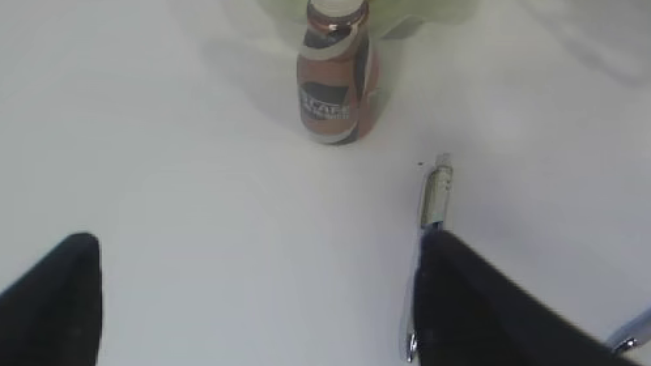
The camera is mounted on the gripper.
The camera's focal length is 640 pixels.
How far away from the fingertips is the coffee bottle @ (339, 64)?
29.4 centimetres

